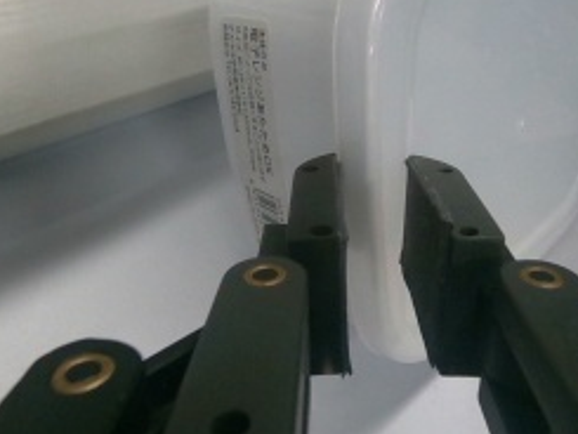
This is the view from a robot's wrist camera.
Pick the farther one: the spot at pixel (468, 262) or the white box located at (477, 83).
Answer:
white box located at (477, 83)
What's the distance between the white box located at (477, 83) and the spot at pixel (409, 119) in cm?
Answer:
4.4
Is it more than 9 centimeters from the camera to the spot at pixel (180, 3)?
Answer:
yes
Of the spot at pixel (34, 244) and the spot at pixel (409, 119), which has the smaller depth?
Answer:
spot at pixel (409, 119)
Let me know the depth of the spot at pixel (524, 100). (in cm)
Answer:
15.7
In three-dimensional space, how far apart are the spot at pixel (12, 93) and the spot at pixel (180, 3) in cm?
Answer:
7.7
